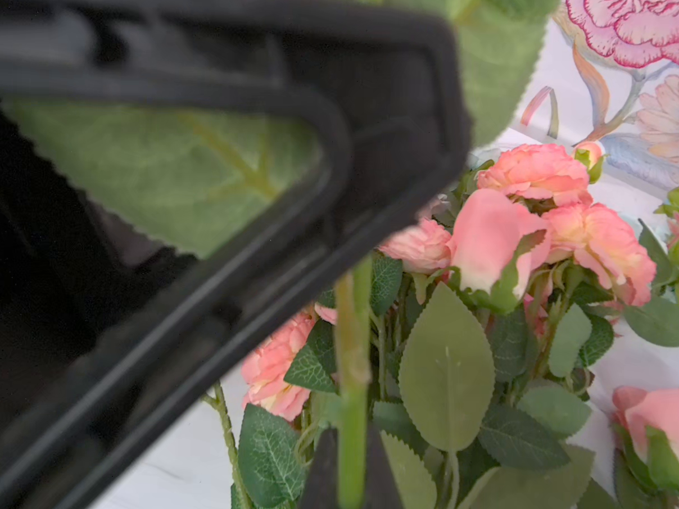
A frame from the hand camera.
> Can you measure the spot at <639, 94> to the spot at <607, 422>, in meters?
0.311 meters.
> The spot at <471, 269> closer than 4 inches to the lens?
No.
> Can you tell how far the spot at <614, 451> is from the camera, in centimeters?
25.6 centimeters.
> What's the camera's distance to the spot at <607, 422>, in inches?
10.5 inches.
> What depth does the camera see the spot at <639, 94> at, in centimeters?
37.9 centimeters.
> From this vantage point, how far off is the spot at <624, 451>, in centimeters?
24.7 centimeters.
